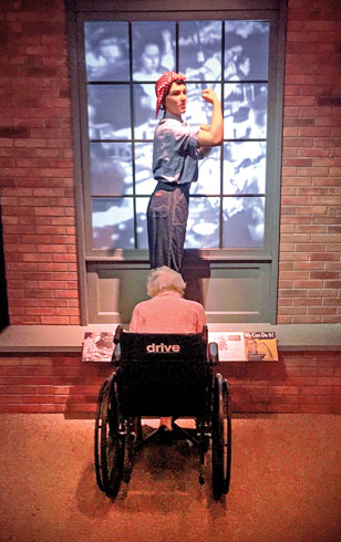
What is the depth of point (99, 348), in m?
3.36
